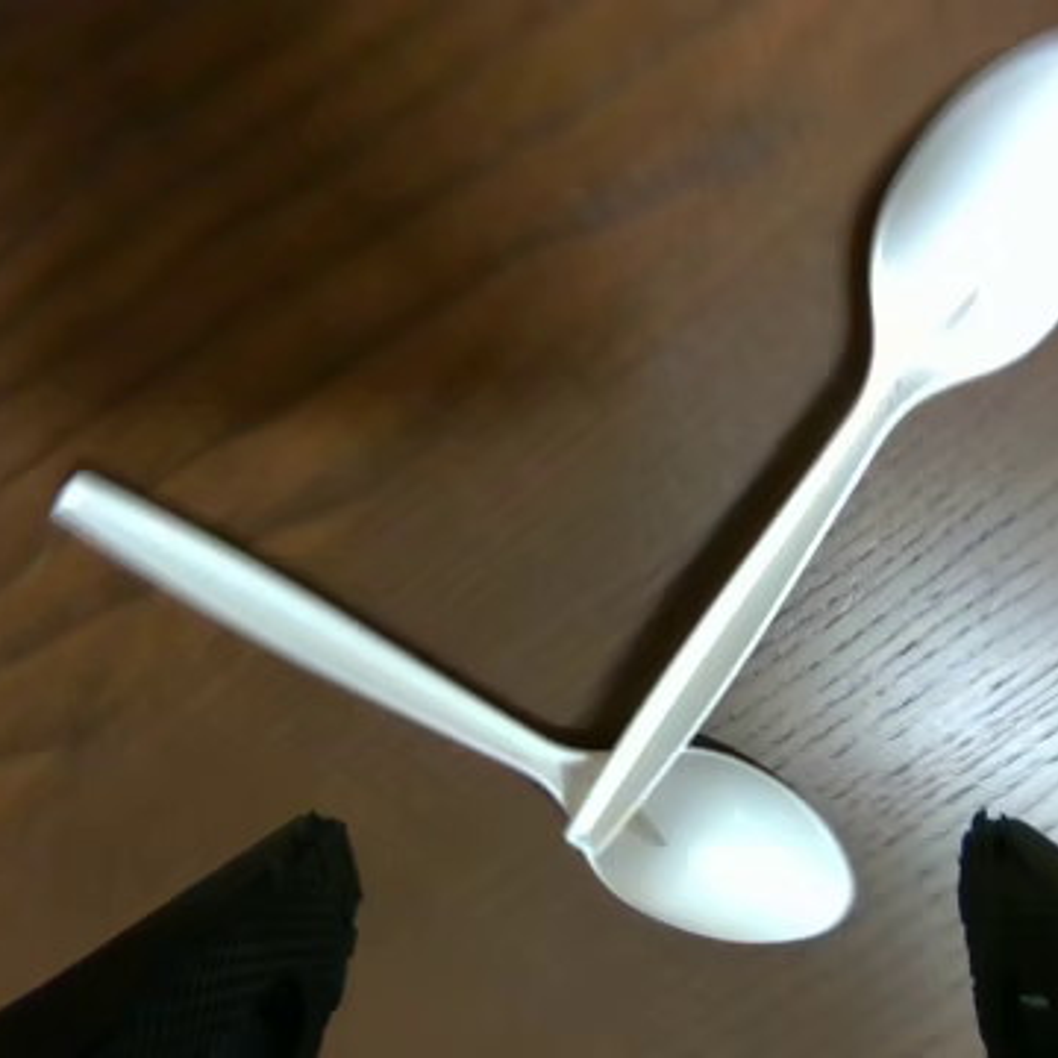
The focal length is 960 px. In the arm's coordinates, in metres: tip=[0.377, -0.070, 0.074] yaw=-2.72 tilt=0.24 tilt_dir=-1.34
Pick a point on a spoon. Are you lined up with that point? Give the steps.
Spoon: at (1009, 177)
Going straight down, the gripper lands at: (621, 612)
Offset right in the picture ≈ 0.064 m
Offset up in the picture ≈ 0.077 m
Picture right, in the arm's axes = (cos(yaw), sin(yaw)) = (cos(-2.72), sin(-2.72)) = (-0.912, -0.409)
Picture up, in the arm's axes = (-sin(yaw), cos(yaw)) = (0.409, -0.912)
Move = offset right × picture right + offset up × picture up = 0.064 × (-0.912, -0.409) + 0.077 × (0.409, -0.912) = (-0.027, -0.096) m
Goal = tip + move = (0.377, -0.070) + (-0.027, -0.096) = (0.350, -0.166) m
Length of the move = √((-0.027)² + (-0.096)²) = 0.100 m
Lined up (within 0.02 m)? 0.100 ≥ 0.02, so no
